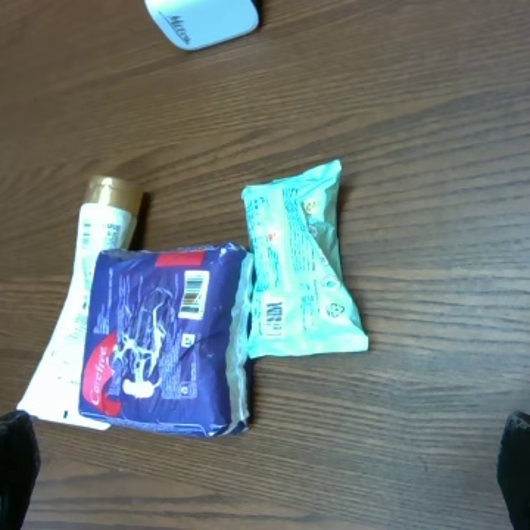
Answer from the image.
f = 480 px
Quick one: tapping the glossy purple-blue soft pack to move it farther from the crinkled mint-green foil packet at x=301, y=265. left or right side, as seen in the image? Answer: right
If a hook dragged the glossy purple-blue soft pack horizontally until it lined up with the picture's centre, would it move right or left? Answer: right
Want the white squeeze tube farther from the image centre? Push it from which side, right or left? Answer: right
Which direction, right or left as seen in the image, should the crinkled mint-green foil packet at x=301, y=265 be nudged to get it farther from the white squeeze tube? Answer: right
